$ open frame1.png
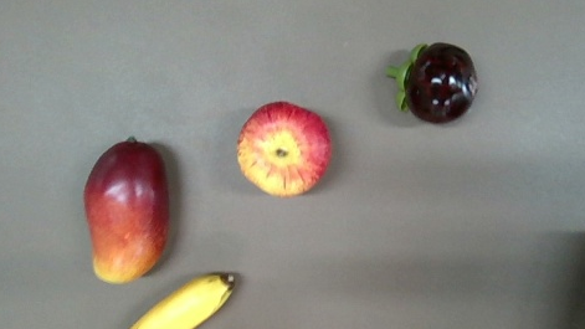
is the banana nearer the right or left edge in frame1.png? left
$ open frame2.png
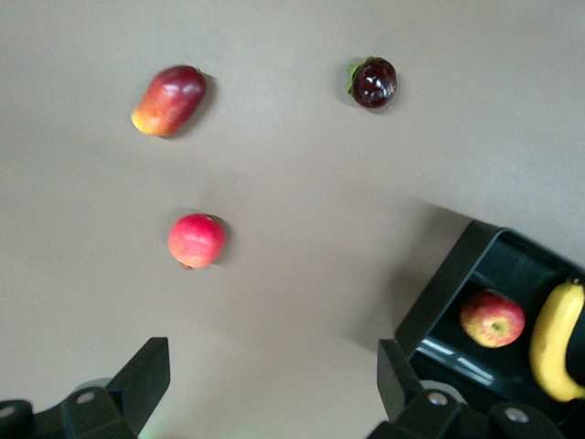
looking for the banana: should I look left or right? right
